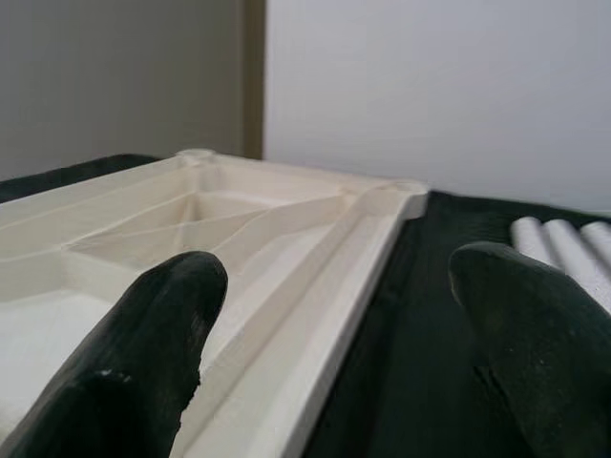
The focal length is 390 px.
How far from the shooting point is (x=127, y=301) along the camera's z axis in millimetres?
70

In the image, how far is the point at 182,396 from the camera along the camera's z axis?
72 mm

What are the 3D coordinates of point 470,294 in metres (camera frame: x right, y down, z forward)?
(0.039, 0.017, 0.092)

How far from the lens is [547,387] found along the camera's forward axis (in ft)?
0.215

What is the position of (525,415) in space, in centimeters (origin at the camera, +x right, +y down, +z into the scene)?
(4.1, 3.5, 7.1)

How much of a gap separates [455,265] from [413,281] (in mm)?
259

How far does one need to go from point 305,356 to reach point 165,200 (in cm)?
27.7

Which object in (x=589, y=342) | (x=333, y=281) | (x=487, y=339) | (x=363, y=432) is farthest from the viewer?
(x=333, y=281)

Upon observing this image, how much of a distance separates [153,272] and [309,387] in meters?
0.137

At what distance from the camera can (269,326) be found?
0.779 feet

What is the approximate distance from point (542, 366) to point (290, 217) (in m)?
0.345

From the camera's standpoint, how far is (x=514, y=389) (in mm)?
74

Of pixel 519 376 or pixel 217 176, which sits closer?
pixel 519 376

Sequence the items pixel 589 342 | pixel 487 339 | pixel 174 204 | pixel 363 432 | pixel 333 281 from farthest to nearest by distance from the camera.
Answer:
1. pixel 174 204
2. pixel 333 281
3. pixel 363 432
4. pixel 487 339
5. pixel 589 342

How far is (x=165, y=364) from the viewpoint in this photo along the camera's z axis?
6.4 cm

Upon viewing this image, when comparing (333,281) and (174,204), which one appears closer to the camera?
(333,281)

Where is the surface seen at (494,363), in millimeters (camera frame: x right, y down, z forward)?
(40, 30, 82)

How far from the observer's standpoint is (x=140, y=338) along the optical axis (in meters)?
0.063

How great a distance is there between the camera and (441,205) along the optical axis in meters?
0.511

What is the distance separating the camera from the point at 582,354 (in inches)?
2.37

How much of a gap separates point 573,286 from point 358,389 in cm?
17.0
